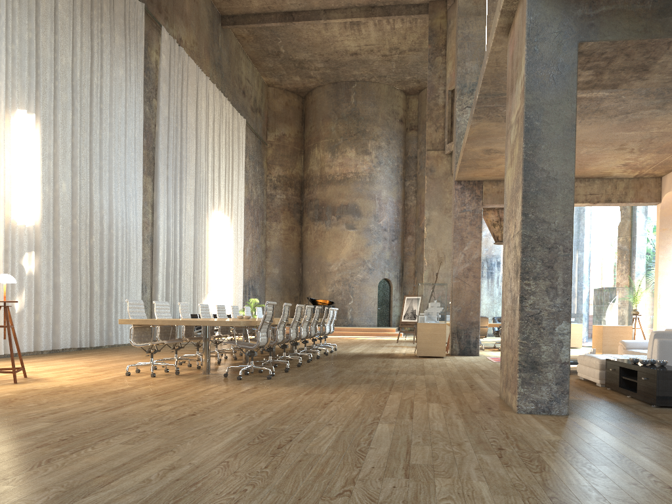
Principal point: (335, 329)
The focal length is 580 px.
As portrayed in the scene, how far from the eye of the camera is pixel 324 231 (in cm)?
2693

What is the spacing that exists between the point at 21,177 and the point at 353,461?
31.7ft

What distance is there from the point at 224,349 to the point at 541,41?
796cm

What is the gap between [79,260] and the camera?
1218 cm

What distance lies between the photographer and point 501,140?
973cm

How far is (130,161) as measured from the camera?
46.4 ft

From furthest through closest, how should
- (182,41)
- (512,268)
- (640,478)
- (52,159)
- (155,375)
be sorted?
(182,41) → (52,159) → (155,375) → (512,268) → (640,478)

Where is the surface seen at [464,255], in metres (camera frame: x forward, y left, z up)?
(12.70, -2.84, 1.64)

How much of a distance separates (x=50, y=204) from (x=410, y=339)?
43.9 ft

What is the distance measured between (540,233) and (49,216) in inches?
377

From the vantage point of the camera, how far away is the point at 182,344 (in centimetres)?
1569

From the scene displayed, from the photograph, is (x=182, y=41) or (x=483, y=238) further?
(x=483, y=238)

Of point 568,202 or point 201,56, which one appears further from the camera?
point 201,56

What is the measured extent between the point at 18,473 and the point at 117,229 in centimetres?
1159

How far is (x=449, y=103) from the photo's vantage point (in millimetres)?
19280

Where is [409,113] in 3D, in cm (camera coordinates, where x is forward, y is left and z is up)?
(2794, -358, 1050)

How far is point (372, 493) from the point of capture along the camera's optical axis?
2773mm

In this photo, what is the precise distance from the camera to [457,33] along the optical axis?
1262cm

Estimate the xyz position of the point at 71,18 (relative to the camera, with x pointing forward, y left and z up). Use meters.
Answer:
(11.68, 5.35, 6.31)

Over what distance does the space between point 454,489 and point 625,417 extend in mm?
2914

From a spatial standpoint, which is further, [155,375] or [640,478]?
[155,375]

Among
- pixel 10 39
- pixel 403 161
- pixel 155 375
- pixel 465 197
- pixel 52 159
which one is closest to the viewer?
pixel 155 375

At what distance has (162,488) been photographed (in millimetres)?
2793
